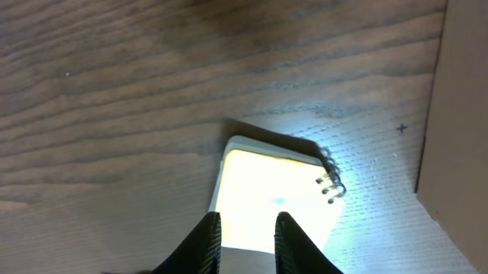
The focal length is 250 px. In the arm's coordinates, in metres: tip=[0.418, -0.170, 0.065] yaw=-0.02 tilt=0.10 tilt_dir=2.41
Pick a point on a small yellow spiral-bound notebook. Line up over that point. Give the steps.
Small yellow spiral-bound notebook: at (273, 181)
Going straight down, the gripper lands at: (251, 158)
Error right in the picture ≈ 0.013 m
Error up in the picture ≈ -0.015 m
Picture right, in the arm's axes = (cos(yaw), sin(yaw)) = (cos(-0.02), sin(-0.02)) = (1.000, -0.020)
Picture up, in the arm's axes = (-sin(yaw), cos(yaw)) = (0.020, 1.000)
Move = error right * picture right + error up * picture up = 0.013 * (1.000, -0.020) + (-0.015) * (0.020, 1.000) = (0.013, -0.015) m
Goal = tip + move = (0.418, -0.170) + (0.013, -0.015) = (0.431, -0.185) m
Distance to move = sqrt(0.013^2 + (-0.015)^2) = 0.01985 m
Lined up before the move (within 0.02 m)? 0.01985 < 0.02, so yes
